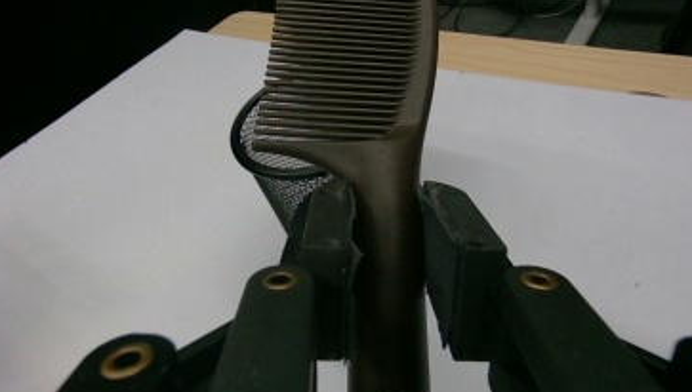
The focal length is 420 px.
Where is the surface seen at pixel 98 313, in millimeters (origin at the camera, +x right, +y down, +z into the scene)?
(-169, 80, 285)

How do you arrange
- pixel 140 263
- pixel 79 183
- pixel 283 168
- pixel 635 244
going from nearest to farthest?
pixel 283 168, pixel 635 244, pixel 140 263, pixel 79 183

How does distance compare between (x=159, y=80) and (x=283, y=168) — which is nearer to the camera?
(x=283, y=168)

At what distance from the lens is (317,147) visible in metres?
0.098

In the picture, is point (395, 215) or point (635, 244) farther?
point (635, 244)

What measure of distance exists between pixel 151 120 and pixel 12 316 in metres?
0.217

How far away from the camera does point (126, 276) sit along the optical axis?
0.300 metres

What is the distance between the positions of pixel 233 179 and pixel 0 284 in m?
0.194

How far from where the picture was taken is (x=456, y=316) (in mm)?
74

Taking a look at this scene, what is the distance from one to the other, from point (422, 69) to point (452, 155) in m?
0.206

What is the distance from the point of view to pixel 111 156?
407mm

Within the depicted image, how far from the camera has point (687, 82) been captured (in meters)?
0.334

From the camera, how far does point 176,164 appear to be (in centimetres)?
37.5

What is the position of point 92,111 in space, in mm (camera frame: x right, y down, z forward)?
(-289, -97, 474)

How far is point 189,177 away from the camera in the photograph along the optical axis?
359 mm

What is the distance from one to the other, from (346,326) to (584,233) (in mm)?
222

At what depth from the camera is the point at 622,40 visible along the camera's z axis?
136.3 cm

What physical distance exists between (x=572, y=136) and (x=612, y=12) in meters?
1.561

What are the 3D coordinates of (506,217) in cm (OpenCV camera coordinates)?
(10.2, 1.4, 26.3)

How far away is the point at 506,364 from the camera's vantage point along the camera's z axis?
0.068 metres

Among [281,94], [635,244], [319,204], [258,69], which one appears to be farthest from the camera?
[258,69]

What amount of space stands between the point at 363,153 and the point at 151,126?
395 mm

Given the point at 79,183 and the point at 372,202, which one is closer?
the point at 372,202
